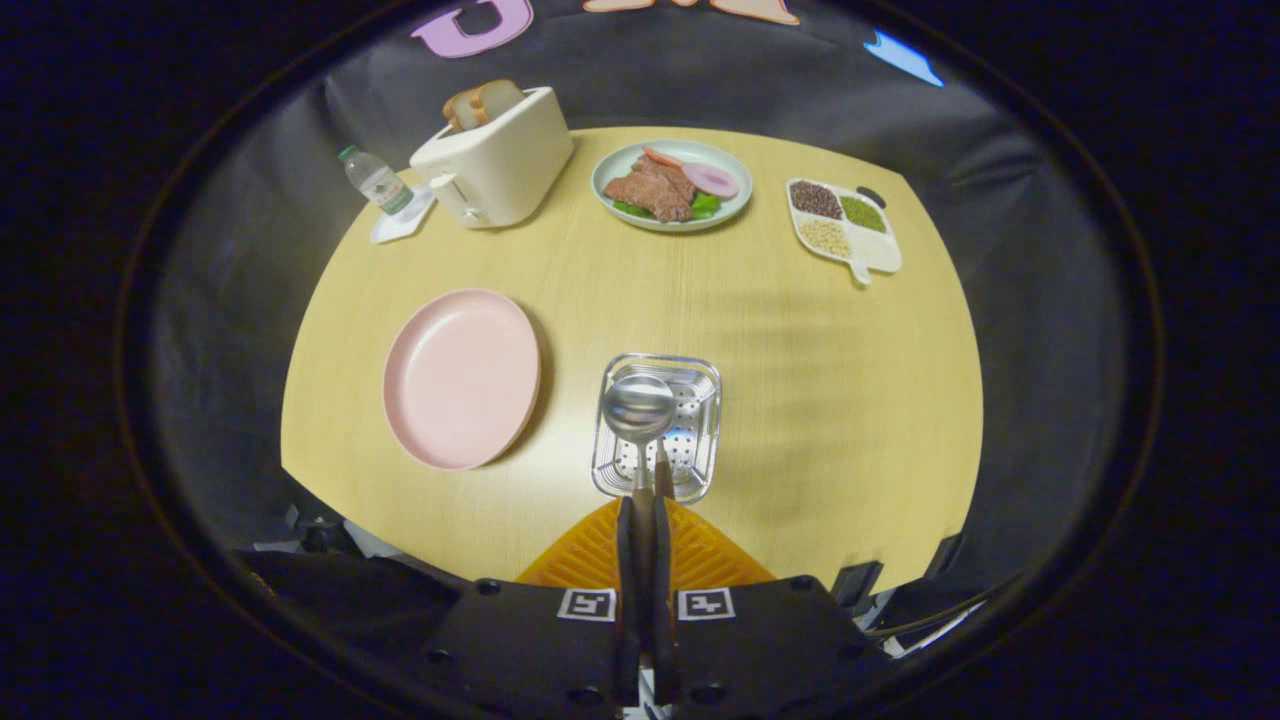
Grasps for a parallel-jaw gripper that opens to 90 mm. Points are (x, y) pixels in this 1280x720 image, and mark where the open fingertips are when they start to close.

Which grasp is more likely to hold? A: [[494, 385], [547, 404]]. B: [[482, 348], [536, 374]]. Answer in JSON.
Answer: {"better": "A", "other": "too_narrow"}

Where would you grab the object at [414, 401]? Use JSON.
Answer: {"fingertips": [[491, 376], [552, 402]]}

